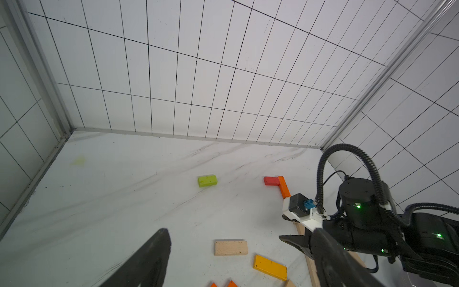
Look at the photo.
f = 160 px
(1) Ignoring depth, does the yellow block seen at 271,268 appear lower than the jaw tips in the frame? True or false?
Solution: true
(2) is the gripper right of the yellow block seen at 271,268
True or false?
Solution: false
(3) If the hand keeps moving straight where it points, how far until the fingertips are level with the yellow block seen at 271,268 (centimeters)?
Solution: 17.6 centimeters
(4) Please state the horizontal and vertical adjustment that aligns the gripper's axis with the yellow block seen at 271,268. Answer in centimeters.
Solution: right by 8.8 centimeters and down by 37.2 centimeters
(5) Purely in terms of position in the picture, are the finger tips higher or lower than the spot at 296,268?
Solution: higher
